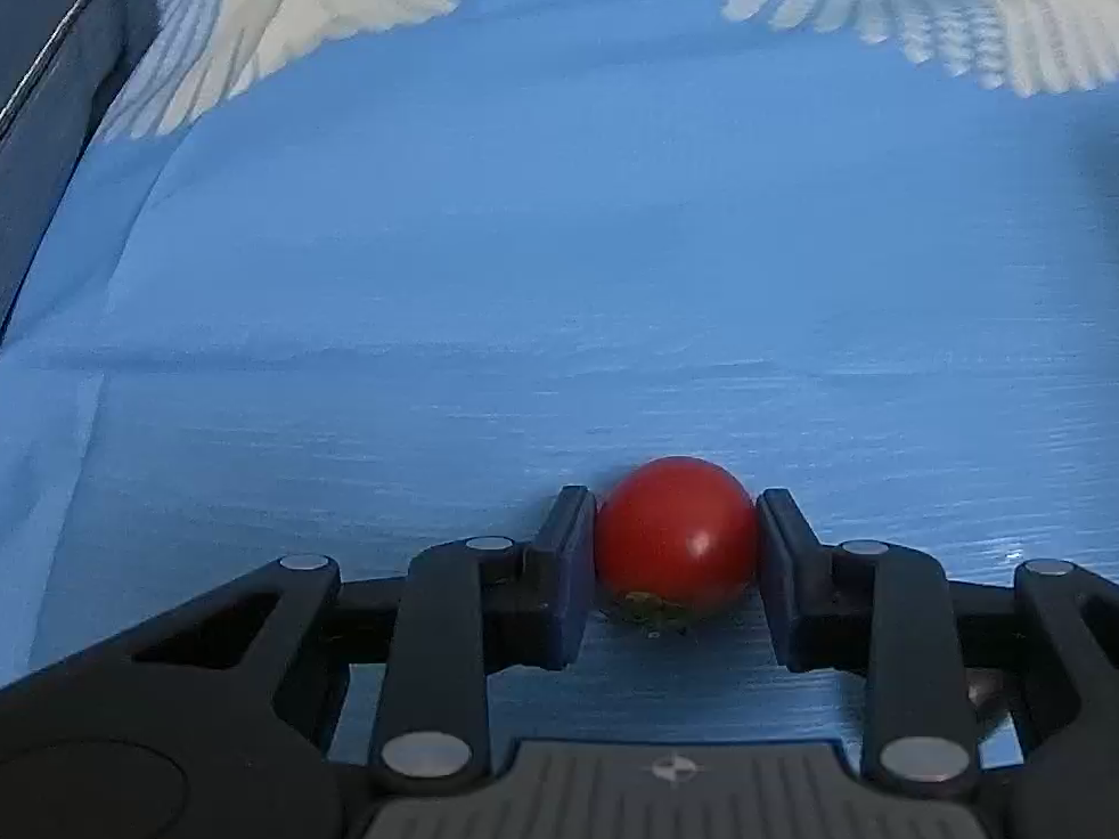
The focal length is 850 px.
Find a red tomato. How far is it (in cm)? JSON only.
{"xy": [676, 531], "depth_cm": 14.6}
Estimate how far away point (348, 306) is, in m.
0.203
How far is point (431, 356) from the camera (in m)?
0.197
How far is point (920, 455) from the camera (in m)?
0.189
